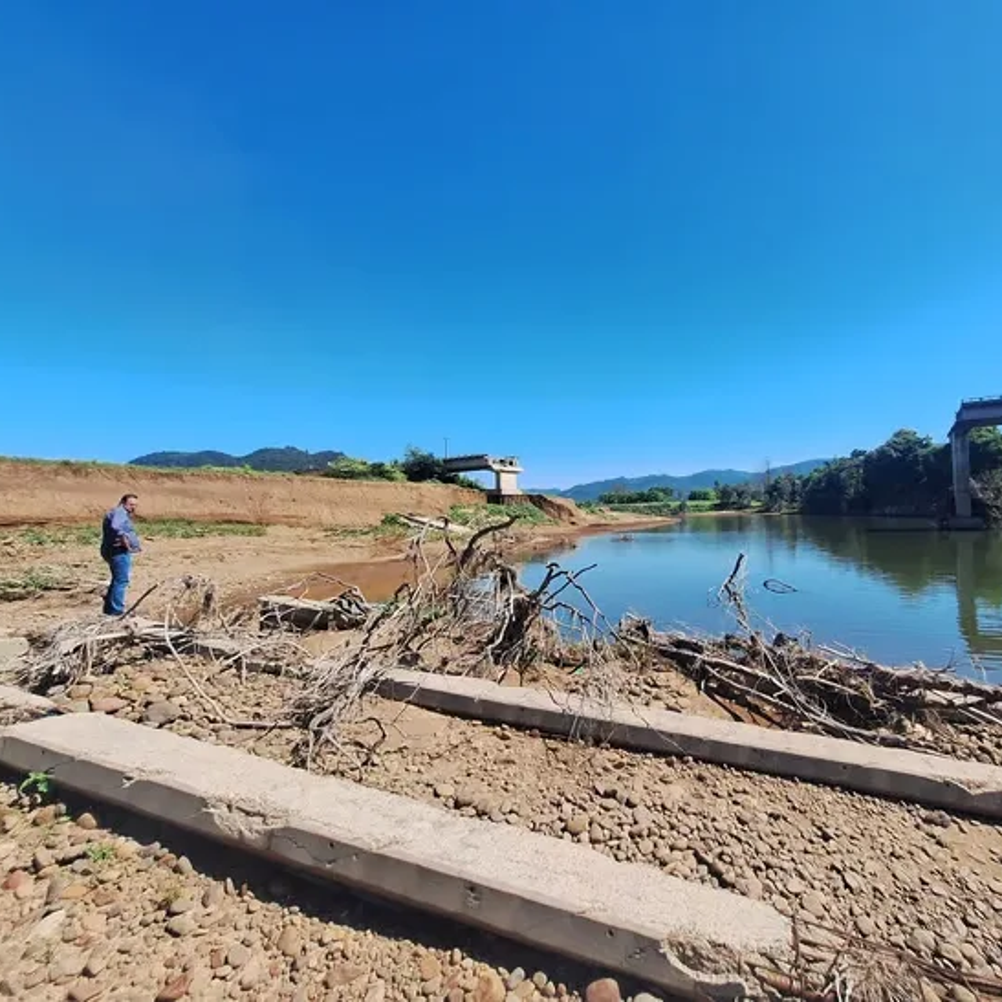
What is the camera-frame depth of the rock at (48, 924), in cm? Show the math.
Edges: (30, 937), (66, 913)
Real size across the view ≈ 17.6 cm
Apparent size = sqrt((66 - 30)^2 + (937 - 913)^2) = 43 px
Focal length ≈ 560 px
Depth = focal length * real size / apparent size = 560 * 17.6 / 43 = 229.2 cm
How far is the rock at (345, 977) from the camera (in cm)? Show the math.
Edges: (325, 988), (365, 970)
Real size across the view ≈ 16.3 cm
Apparent size = sqrt((365 - 325)^2 + (988 - 970)^2) = 44 px
Depth = focal length * real size / apparent size = 560 * 16.3 / 44 = 207.5 cm
